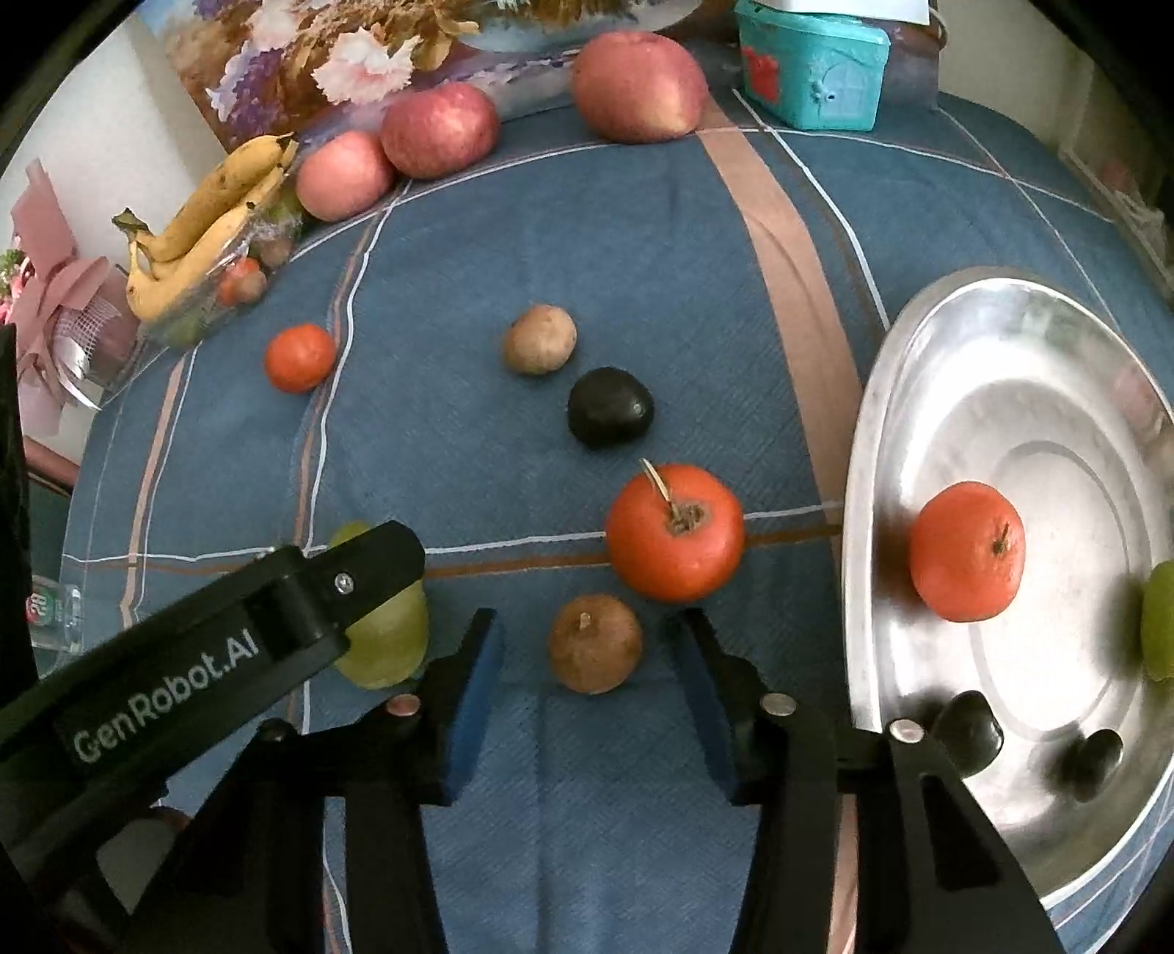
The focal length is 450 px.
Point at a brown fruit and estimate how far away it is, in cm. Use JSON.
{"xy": [596, 643], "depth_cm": 10.6}
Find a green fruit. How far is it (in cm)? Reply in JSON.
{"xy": [389, 641], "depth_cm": 11.4}
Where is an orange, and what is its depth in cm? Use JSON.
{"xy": [968, 544], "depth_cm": 8.2}
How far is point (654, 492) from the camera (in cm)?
10.5
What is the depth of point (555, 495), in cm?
14.0
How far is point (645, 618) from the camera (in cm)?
12.3
